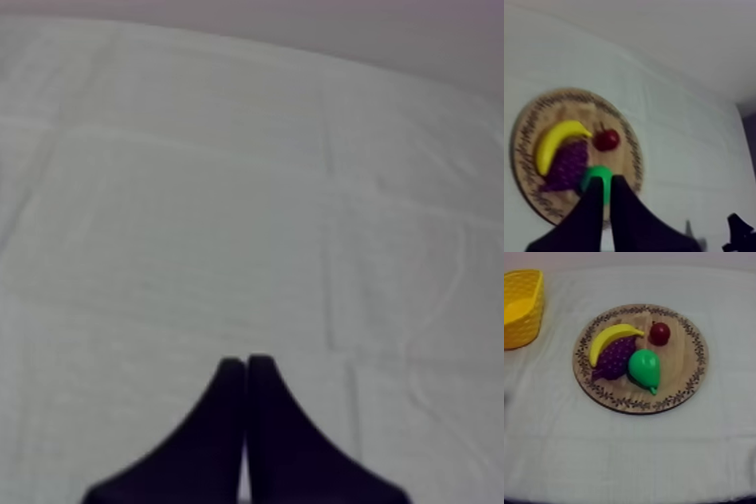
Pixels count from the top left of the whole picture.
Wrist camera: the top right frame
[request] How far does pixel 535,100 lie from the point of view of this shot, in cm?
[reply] 51.0 centimetres.
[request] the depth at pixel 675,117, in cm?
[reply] 86.3 centimetres.
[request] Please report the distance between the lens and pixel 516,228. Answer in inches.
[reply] 15.8 inches.
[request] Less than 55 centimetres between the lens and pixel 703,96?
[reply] No.
